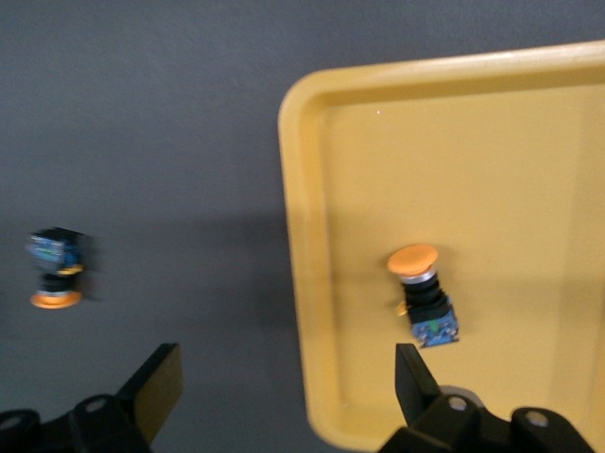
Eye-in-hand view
Quick one: in the image, is the yellow button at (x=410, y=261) down or up from the yellow tray at (x=471, y=156)?
[a] up [b] down
[b] down
Is the yellow button narrow enough to fit between fingers that open to 20 millimeters?
[a] No [b] Yes
[a] No
what sideways direction should the yellow tray at (x=471, y=156) move in to be centred in the image horizontally?
[a] left [b] right
[a] left
